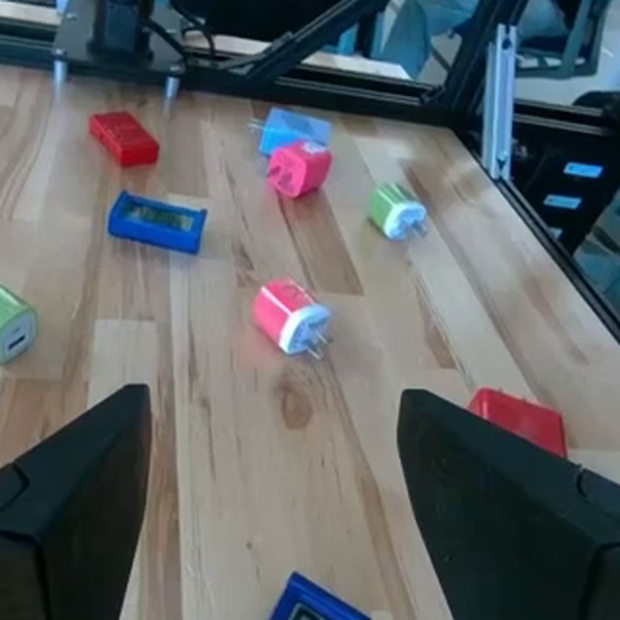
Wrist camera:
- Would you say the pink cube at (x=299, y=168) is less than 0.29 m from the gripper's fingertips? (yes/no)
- No
